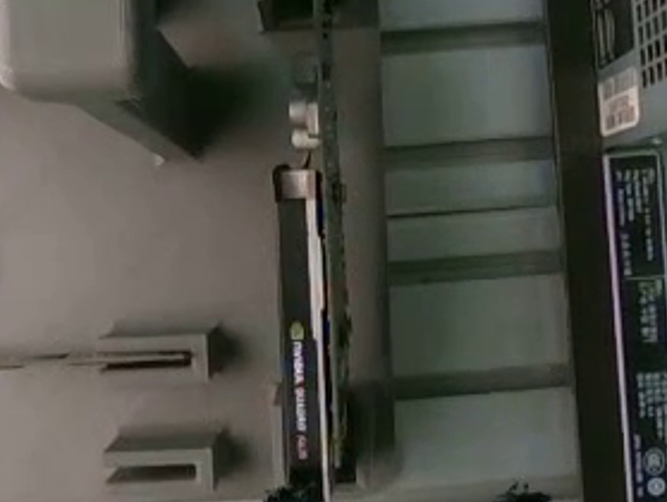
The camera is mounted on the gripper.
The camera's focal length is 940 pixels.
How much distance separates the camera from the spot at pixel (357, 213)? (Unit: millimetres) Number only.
321

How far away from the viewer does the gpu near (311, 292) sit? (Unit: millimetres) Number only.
248

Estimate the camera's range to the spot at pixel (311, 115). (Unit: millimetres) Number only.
248

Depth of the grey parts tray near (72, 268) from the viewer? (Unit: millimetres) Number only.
320

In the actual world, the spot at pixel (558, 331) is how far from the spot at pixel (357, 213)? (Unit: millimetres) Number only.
81

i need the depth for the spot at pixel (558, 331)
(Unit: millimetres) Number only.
326

